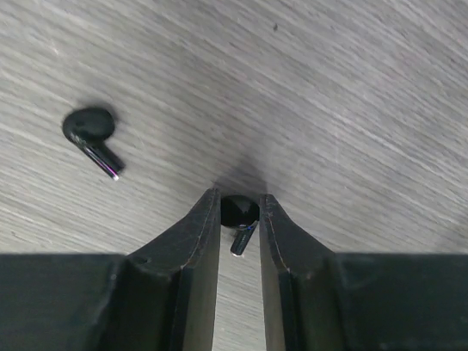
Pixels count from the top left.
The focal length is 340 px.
Need depth of the black earbud seen at x=240, y=212 from the camera.
roughly 14.7 cm
